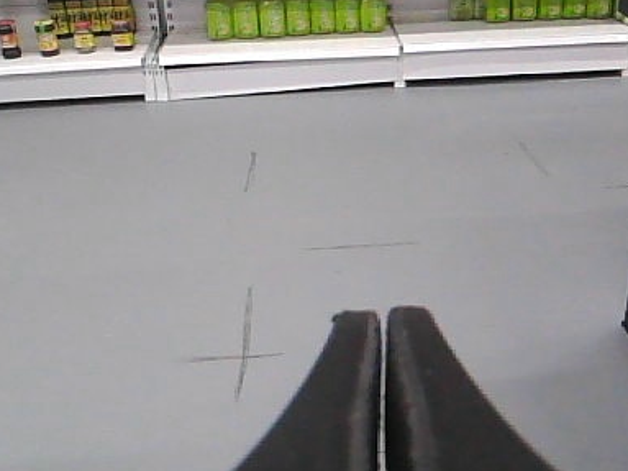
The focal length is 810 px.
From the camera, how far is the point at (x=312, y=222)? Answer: Approximately 2.16 m.
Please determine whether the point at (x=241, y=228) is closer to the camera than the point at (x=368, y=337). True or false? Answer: False.
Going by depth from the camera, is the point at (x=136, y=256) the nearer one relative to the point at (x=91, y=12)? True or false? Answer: True.
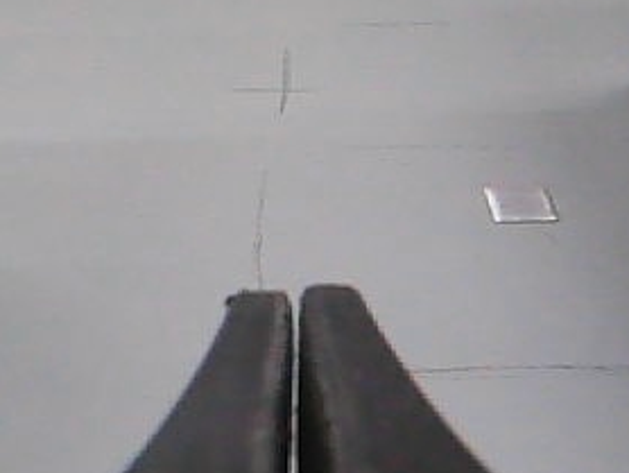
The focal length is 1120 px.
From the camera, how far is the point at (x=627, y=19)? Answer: Approximately 2.85 m.
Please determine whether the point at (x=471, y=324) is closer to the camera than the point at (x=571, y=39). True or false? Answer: True.
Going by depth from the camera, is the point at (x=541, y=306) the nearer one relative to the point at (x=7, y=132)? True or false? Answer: True.
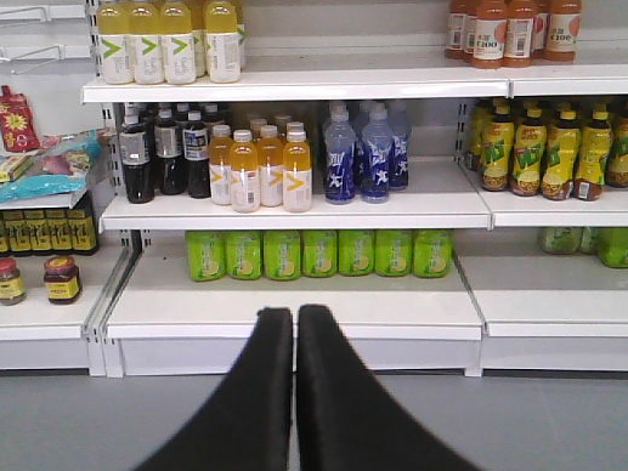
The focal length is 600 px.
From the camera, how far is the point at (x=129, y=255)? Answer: Approximately 1.71 m.
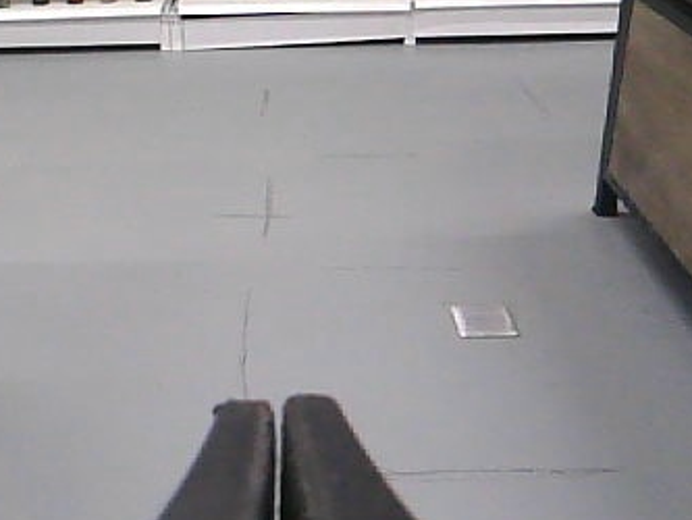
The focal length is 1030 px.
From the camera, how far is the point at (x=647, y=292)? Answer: Approximately 2.18 m.
